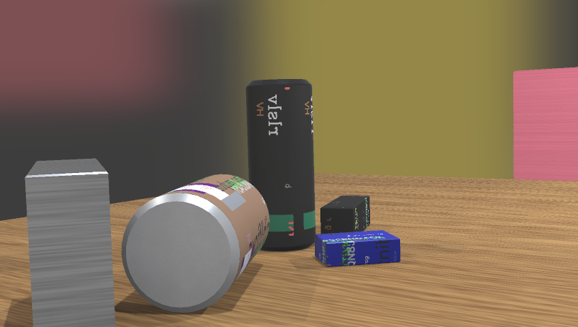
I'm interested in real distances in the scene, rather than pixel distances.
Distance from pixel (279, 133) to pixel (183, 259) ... 181 millimeters
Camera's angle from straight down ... 86°
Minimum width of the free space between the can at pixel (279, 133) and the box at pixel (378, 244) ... 27 millimeters
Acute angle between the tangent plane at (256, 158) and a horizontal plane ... 90°
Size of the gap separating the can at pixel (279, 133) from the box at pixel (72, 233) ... 160 millimeters
